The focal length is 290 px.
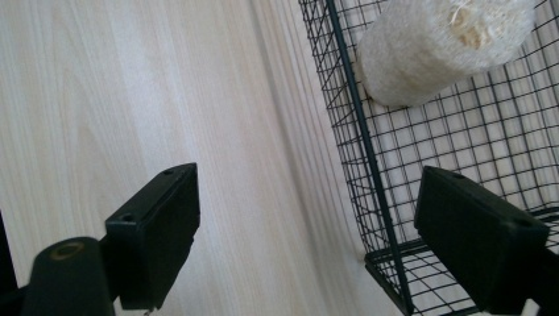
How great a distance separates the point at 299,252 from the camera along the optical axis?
201 millimetres

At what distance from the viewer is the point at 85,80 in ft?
0.67

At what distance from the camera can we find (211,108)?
8.05 inches

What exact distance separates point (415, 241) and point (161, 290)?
18.2 cm

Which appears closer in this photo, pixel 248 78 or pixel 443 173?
pixel 443 173

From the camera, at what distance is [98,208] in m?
0.20

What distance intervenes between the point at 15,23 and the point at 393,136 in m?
0.28

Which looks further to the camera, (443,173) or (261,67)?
(261,67)

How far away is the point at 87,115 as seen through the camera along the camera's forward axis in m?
0.20

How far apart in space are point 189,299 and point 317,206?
11.1 centimetres

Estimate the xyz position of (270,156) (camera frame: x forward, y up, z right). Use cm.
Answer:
(20.3, 0.1, -0.6)

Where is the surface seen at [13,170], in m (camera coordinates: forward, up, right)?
(0.202, -0.009, -0.188)

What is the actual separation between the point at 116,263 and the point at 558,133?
0.28 meters

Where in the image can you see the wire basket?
(369,171)

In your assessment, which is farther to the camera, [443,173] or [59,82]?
[59,82]

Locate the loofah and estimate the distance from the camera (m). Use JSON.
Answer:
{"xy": [442, 50], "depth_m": 0.125}

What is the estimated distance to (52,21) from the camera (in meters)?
0.21

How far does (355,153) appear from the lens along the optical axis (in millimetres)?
203

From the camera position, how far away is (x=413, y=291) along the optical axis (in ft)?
0.66
